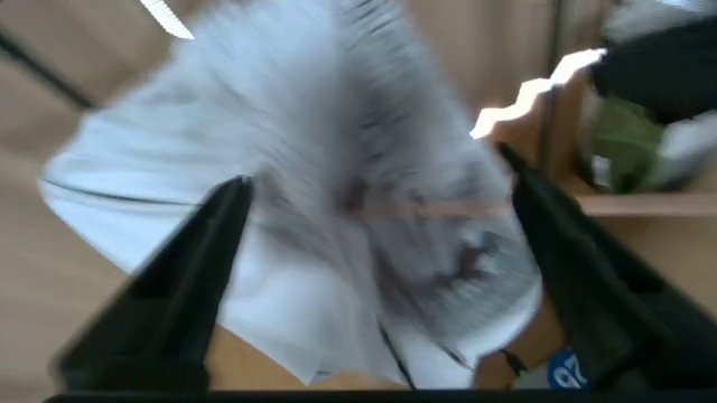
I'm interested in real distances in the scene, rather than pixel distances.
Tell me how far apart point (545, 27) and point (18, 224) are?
145.0cm

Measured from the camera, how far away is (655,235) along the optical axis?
40.60 inches

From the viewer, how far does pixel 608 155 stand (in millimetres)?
735

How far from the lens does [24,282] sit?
91.5cm

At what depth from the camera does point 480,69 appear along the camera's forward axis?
1089 mm

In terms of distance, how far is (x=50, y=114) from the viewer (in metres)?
0.678

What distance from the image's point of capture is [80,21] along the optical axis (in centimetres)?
60.0

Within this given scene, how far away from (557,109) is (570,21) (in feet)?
0.981

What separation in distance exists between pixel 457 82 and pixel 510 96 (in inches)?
10.50

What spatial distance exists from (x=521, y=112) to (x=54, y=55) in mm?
1314

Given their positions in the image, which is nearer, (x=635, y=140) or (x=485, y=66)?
(x=635, y=140)

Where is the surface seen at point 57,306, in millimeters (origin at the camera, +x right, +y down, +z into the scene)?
(-840, 298, 1024)

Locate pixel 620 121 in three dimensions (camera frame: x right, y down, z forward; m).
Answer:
(0.515, -0.155, 0.698)

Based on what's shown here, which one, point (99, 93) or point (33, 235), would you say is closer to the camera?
point (99, 93)

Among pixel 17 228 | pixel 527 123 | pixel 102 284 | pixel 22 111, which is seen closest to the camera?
pixel 22 111

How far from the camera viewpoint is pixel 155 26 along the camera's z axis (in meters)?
0.634

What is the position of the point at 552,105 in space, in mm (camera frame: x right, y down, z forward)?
(709, -342, 1293)

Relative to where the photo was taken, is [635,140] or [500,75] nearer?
[635,140]

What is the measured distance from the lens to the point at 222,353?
1.273 m

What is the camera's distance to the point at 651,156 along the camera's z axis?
26.95 inches

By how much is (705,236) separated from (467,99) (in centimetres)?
75.8

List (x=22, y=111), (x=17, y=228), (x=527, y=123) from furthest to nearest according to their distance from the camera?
(x=527, y=123) > (x=17, y=228) > (x=22, y=111)

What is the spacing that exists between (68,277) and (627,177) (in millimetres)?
1387
